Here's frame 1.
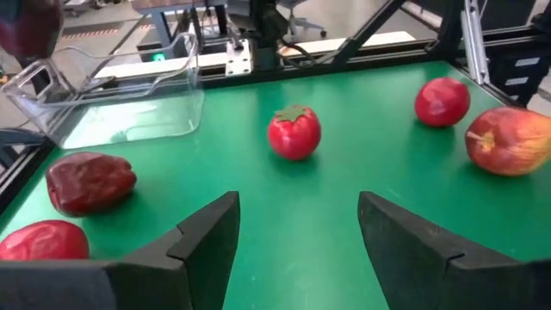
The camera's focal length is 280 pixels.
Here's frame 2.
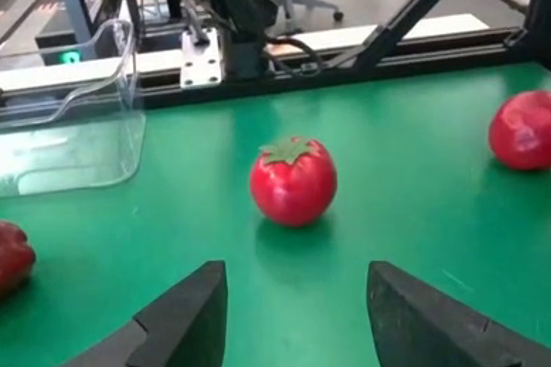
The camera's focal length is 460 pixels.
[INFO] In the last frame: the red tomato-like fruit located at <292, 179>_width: 7cm.
